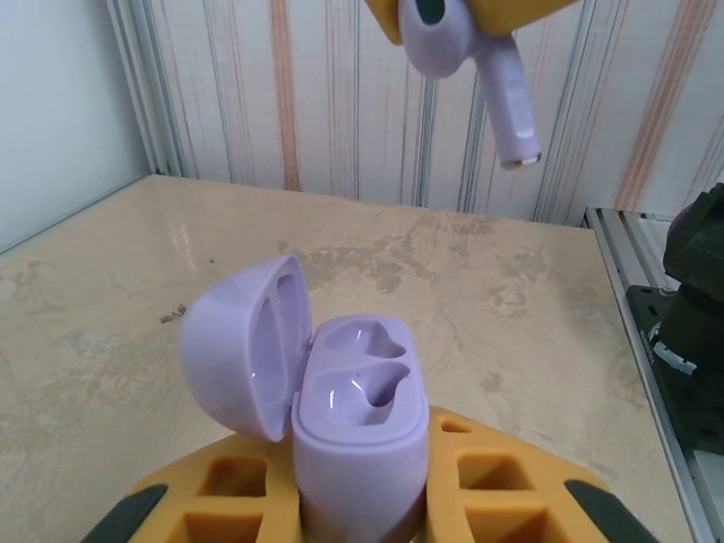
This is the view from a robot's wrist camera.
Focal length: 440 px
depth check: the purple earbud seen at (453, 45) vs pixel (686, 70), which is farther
Pixel (686, 70)
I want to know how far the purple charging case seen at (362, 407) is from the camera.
2.8 inches
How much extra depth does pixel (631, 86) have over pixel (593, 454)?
9.7 inches
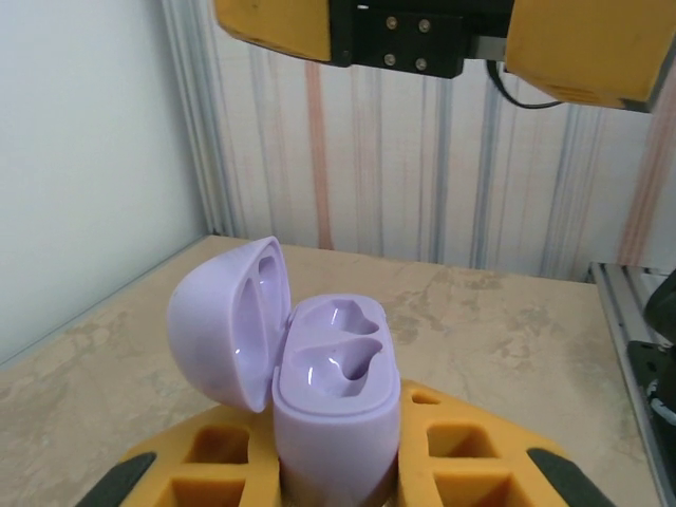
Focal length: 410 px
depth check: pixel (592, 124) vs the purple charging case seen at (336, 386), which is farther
Pixel (592, 124)
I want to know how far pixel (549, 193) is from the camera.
25.5 inches
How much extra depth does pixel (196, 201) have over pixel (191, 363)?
34.9 inches
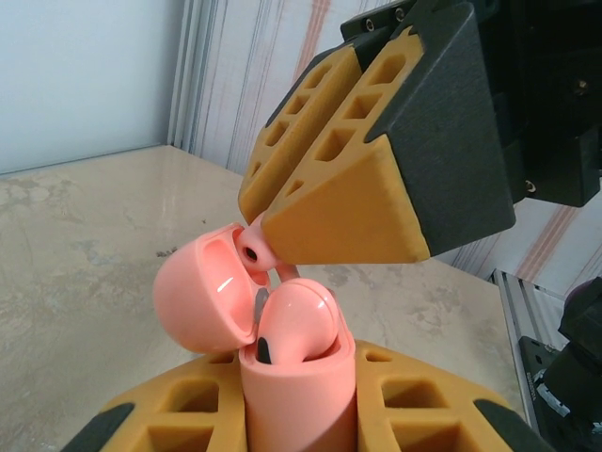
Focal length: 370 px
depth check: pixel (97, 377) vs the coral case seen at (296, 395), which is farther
Pixel (97, 377)
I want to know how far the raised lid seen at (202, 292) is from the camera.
2.3 inches
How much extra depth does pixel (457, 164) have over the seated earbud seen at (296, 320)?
0.9 inches
